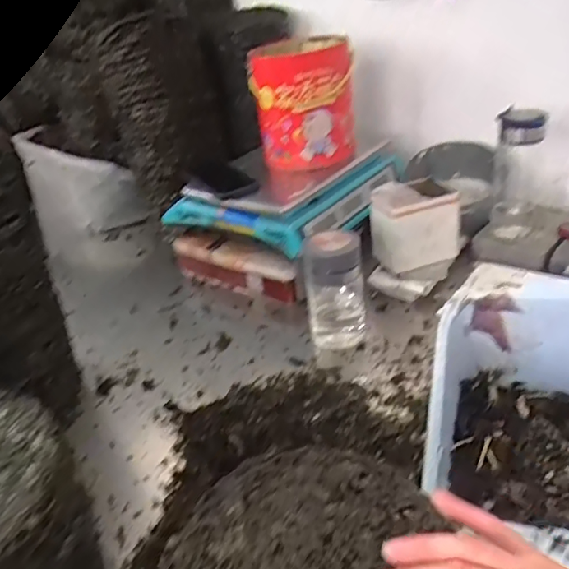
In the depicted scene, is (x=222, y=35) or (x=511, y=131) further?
(x=222, y=35)

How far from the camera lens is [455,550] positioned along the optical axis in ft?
1.031

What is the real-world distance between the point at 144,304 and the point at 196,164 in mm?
353

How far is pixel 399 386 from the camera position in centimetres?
69.5

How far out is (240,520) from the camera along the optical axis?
0.409m

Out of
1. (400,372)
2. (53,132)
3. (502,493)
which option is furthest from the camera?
(53,132)

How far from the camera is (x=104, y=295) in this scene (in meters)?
0.999

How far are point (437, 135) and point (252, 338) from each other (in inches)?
27.49

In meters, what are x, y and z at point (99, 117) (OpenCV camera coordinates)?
(-0.467, -0.420, 1.329)

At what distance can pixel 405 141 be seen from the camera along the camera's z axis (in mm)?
1322

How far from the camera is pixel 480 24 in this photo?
769 millimetres

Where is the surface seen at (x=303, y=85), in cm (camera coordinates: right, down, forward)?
(3.1, -32.1, 85.4)

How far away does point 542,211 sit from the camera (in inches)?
40.86

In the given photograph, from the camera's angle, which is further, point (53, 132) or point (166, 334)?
point (53, 132)

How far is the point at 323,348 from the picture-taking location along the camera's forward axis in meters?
0.788

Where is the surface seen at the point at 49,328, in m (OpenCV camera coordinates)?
(-0.307, 0.058, 0.690)

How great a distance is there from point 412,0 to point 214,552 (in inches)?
37.48

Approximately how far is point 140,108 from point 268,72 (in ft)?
0.961

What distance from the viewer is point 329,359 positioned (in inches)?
30.26

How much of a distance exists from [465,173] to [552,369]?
69.1 centimetres

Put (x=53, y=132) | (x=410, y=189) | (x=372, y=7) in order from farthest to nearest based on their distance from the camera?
(x=53, y=132) → (x=372, y=7) → (x=410, y=189)

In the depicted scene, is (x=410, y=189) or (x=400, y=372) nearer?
(x=400, y=372)

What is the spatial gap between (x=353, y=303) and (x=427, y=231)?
16.6 cm
